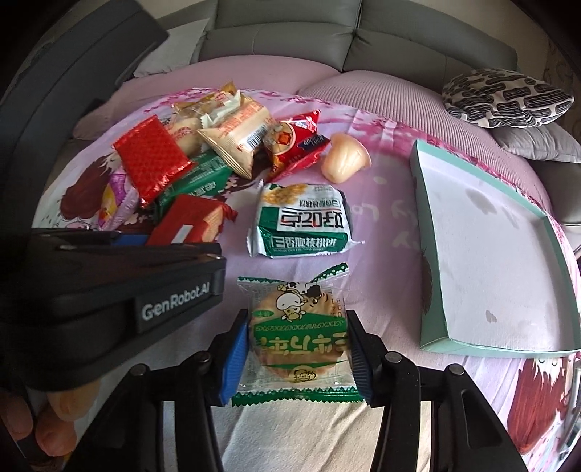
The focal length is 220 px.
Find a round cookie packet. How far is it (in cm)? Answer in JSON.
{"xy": [296, 327], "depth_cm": 9.9}
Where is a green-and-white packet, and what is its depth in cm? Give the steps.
Position in the image: (303, 225)
Opposite edges: (256, 221), (349, 221)
Apparent span = 349 − 256 = 93 px
Actual span ≈ 6.1 cm
Distance = focal length × actual span / apparent span = 220 × 6.1 / 93 = 14.4 cm
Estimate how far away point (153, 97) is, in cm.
47.1
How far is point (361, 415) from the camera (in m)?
0.101
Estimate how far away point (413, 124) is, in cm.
32.6
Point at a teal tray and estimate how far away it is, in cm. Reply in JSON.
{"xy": [427, 276], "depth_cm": 13.9}
